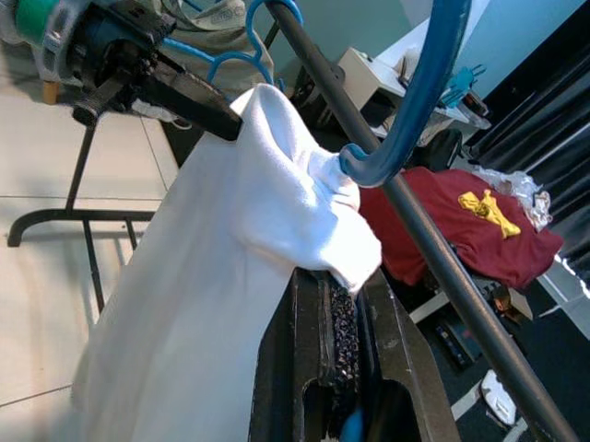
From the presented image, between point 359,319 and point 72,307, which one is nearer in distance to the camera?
point 359,319

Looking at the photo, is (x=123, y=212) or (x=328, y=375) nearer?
(x=328, y=375)

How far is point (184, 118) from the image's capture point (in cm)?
25.4

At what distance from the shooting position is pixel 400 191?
264 millimetres

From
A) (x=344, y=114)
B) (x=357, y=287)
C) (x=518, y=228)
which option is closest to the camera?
(x=357, y=287)

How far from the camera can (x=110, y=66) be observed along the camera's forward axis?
0.792ft

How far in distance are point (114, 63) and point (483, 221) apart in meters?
1.385

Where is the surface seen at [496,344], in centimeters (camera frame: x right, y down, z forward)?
(12.3, 7.7, 22.5)

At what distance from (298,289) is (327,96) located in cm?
27.5

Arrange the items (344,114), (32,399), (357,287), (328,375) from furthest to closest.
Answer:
1. (32,399)
2. (344,114)
3. (357,287)
4. (328,375)

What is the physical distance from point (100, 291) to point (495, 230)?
128.5 cm

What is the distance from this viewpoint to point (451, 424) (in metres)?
0.062

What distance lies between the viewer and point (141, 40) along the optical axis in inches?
9.33

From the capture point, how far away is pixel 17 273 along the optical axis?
93.3cm

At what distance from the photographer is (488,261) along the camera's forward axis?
130.6 centimetres

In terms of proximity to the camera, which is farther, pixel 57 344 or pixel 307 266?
pixel 57 344

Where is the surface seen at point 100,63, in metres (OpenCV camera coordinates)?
(-0.125, -0.100, 0.239)

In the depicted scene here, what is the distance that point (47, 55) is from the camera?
23.4 centimetres

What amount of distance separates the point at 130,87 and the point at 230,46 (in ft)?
1.338

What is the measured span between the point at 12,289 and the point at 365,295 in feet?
3.611

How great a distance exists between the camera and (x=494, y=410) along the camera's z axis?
143.1 centimetres

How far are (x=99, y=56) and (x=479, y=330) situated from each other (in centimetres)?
29.7

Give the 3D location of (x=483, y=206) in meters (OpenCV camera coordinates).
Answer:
(0.731, -0.044, 1.434)
